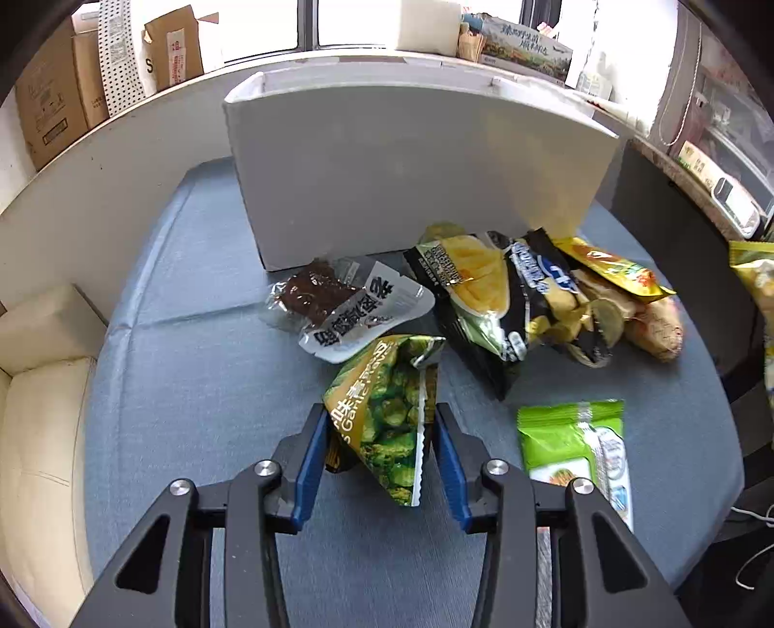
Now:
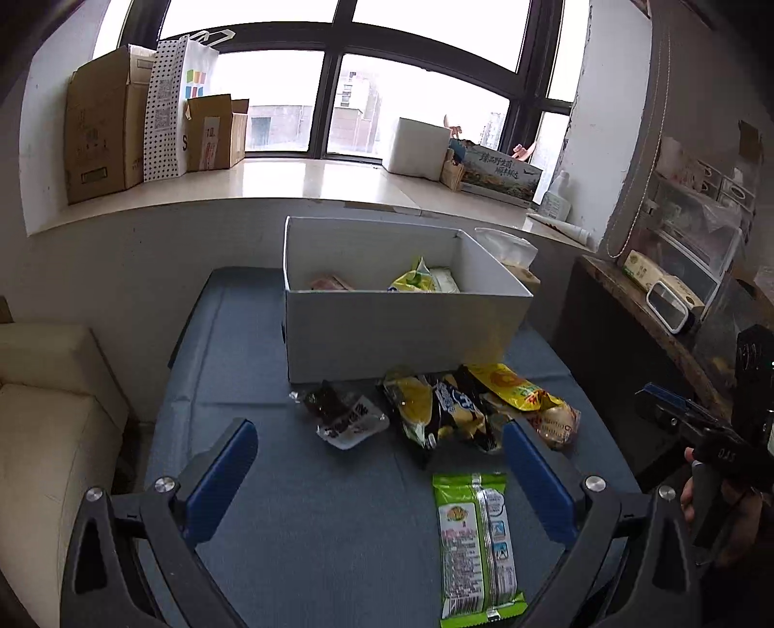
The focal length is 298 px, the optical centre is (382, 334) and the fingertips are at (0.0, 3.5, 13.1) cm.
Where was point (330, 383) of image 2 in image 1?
[327, 260]
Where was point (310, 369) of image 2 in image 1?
[294, 246]
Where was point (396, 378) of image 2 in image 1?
[439, 237]
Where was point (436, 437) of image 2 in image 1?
[524, 338]
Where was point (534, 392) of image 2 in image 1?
[643, 271]
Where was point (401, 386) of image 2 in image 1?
[449, 250]
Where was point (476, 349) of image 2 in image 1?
[541, 216]
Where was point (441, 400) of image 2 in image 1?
[525, 271]
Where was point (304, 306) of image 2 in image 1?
[255, 117]
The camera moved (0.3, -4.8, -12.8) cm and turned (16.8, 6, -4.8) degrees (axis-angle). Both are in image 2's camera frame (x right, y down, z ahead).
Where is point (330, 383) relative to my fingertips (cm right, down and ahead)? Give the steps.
Same point in image 1: (327, 260)
Lens distortion: small
Corrected for the turn = (327, 260) rotated by (-16.8, -6, 4.8) degrees = (299, 343)
Parallax in y = 343 - 383 = -40 px
Pixels from centre = 343 - 334 = 9 px
Depth = (focal length · move down - pixels from centre · move ahead) / parallax = (298 · (-4.8) - 9 · (-12.8)) / (-40) = (-1430.4 - (-115.2)) / (-40) = -1315.2 / (-40) = 32.9 cm
Right of the camera ≈ -5.9 cm
Down from the camera ≈ 5.5 cm
From the fingertips = (right, down, depth) - fingertips = (-5.9, 5.5, 32.9) - (0.0, 3.5, 13.1) = (-5.9, 2.0, 19.8) cm
Would closing now pinch that exact spot? no
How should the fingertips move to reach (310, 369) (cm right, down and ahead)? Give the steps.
Same point in image 1: (294, 246)
Lens distortion: too large to triangulate
Depth ≈ 30.9 cm
Right of the camera ≈ -7.6 cm
Down from the camera ≈ 3.7 cm
From the fingertips = (right, down, depth) - fingertips = (-7.6, 3.7, 30.9) - (0.0, 3.5, 13.1) = (-7.6, 0.2, 17.8) cm
Would closing now pinch that exact spot? no
